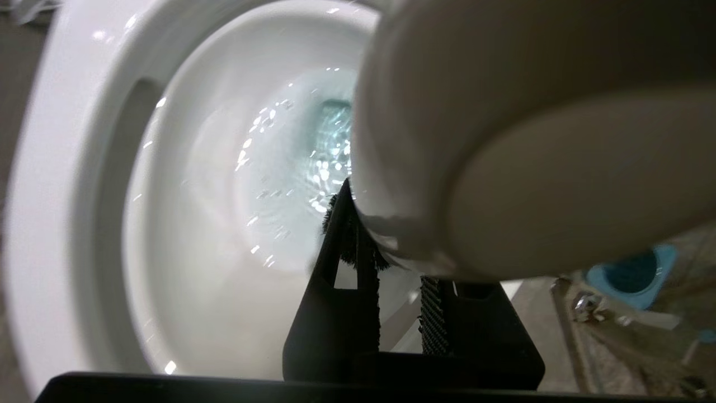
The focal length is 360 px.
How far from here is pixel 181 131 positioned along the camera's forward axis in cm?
33.8

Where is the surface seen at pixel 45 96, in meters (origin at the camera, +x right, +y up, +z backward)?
(-0.220, 0.074, -0.249)

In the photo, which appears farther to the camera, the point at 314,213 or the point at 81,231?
the point at 314,213

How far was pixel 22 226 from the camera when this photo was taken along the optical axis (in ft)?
0.83

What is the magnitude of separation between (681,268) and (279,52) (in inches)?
30.33

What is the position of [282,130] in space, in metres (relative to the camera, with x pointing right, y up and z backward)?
(-0.088, 0.082, -0.410)

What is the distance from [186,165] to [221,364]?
0.20m

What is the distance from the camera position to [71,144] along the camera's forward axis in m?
0.25

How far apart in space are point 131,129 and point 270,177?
153 millimetres

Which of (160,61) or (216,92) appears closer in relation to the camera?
(160,61)

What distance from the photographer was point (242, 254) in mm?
398

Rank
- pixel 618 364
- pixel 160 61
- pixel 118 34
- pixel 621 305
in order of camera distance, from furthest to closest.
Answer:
pixel 618 364
pixel 621 305
pixel 160 61
pixel 118 34

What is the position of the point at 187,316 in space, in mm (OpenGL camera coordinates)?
(-170, -113, -353)

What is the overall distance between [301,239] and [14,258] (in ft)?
0.79

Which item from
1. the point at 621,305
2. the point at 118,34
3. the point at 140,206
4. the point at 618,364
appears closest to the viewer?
the point at 118,34

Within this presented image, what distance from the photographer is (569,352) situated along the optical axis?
670mm

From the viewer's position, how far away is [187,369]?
1.089 feet

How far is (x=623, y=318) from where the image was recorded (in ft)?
1.78

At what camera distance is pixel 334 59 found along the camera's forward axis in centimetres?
35.9

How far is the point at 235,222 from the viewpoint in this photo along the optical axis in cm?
39.9

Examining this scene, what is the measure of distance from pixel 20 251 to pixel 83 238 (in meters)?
0.04

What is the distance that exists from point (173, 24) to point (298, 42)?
11.1cm

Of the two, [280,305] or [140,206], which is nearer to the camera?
[140,206]
